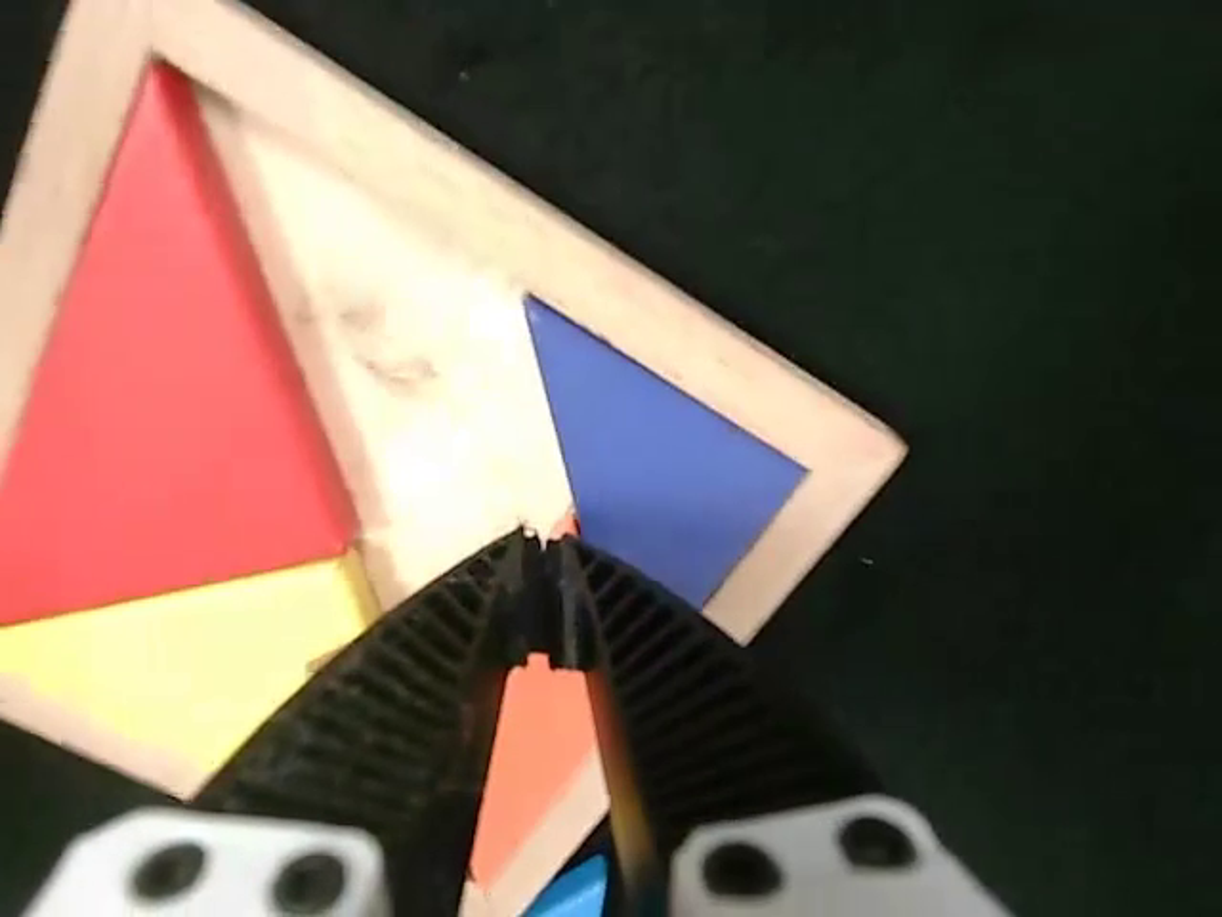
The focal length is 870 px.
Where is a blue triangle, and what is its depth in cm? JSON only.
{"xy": [676, 488], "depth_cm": 13.2}
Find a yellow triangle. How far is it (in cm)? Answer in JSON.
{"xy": [180, 673], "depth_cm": 14.4}
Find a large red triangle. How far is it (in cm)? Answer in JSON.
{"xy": [172, 467], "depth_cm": 12.9}
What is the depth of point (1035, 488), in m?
0.140
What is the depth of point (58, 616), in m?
0.140
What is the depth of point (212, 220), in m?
0.116
